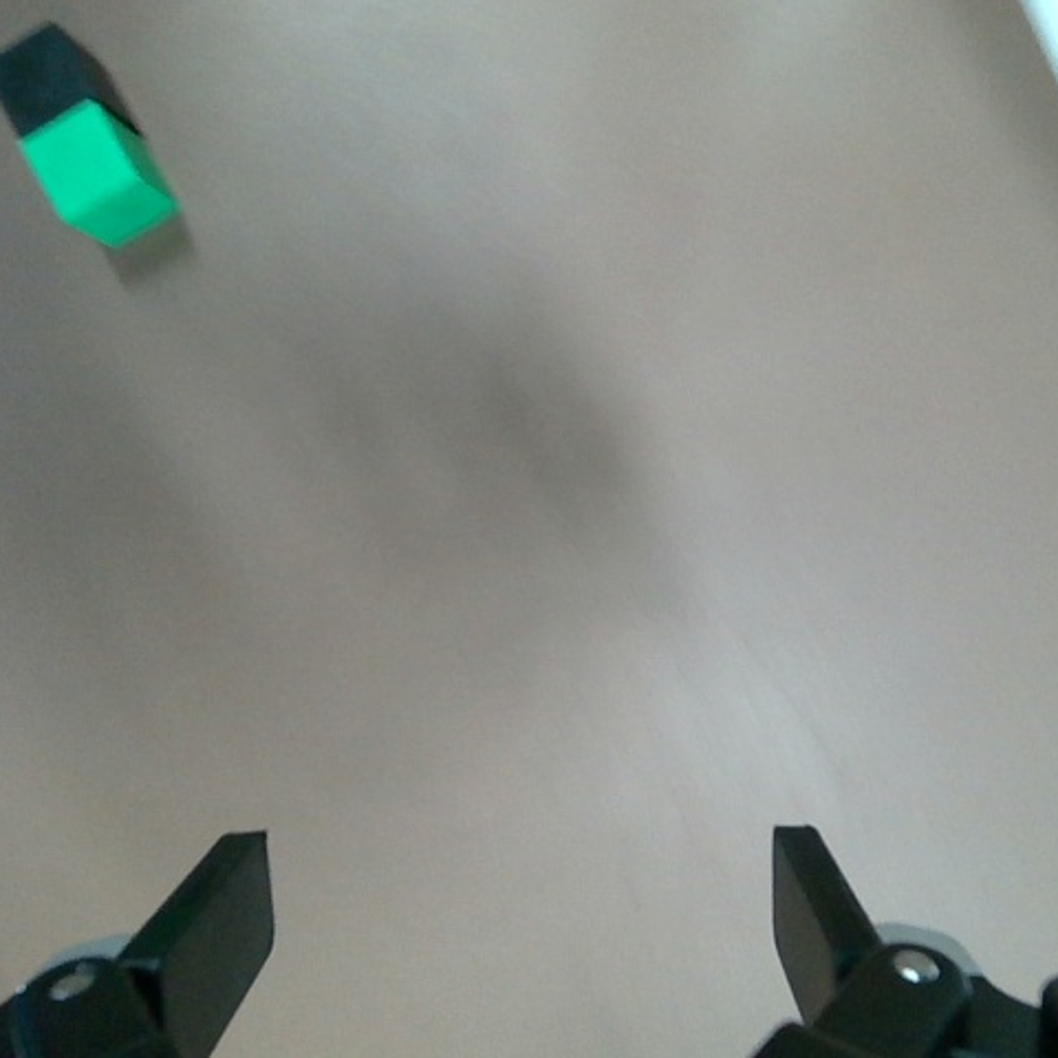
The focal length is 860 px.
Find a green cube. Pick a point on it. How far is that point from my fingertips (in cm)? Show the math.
Where the fingertips would meet: at (522, 843), depth ≈ 16.4 cm
Green cube: at (100, 177), depth ≈ 32.9 cm
Ahead = object depth - fingertip depth = 32.9 - 16.4 = 16.5 cm
Right of the fingertips ≈ -17.5 cm
Down from the fingertips ≈ -19.8 cm
Distance = sqrt(ahead^2 + right^2 + down^2) = sqrt(16.5^2 + (-17.5)^2 + (-19.8)^2) = 31.2 cm
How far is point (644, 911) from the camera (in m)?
0.364
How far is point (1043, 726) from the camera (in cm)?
35.5
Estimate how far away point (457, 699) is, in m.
0.365
